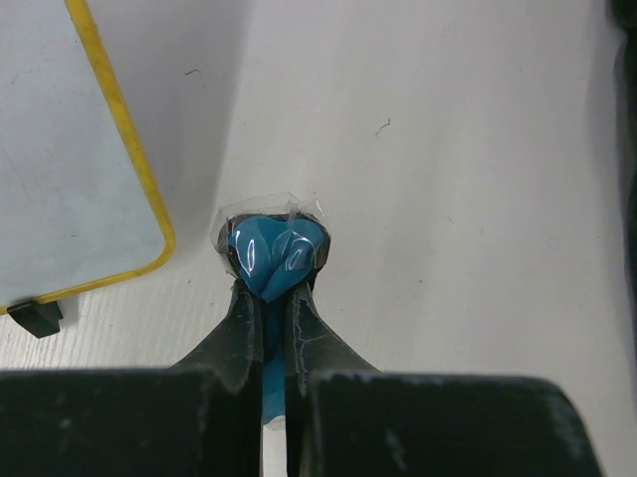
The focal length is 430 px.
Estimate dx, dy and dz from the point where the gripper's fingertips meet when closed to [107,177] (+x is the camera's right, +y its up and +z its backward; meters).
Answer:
(-0.074, 0.043, -0.026)

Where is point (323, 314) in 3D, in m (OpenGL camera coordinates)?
(0.003, -0.051, -0.291)

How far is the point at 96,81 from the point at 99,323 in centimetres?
16.3

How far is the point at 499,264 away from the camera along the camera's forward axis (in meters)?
0.330

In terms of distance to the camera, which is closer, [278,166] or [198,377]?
[198,377]

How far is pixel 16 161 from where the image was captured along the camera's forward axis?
0.154m

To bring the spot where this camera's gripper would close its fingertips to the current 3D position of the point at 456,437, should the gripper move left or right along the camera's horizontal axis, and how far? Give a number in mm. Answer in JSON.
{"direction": "right", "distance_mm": 25}

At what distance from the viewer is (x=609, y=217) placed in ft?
1.181

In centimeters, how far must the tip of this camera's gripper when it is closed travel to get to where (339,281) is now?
15.0

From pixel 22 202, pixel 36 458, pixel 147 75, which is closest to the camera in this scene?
pixel 36 458

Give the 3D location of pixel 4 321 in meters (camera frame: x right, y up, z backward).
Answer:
(-0.185, -0.049, -0.236)

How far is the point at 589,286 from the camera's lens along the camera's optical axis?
351 mm

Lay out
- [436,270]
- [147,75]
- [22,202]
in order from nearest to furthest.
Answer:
[22,202] → [147,75] → [436,270]

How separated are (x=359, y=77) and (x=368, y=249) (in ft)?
0.400

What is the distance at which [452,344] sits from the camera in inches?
12.46

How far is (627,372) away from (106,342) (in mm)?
388

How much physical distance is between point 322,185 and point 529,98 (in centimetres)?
18.0

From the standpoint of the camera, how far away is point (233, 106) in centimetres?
28.1

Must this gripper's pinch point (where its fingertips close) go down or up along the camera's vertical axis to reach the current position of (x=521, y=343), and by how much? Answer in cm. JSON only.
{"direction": "down", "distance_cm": 6.1}

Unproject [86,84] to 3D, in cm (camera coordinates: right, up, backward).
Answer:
(-8.1, 5.4, -14.2)

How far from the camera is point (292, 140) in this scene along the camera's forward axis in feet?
0.953

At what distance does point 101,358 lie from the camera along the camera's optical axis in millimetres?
251

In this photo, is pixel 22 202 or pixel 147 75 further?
pixel 147 75

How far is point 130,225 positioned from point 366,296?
0.541 ft

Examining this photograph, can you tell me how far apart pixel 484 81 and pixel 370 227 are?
0.144 meters

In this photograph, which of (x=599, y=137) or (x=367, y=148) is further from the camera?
(x=599, y=137)

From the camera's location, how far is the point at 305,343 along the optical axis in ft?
0.294
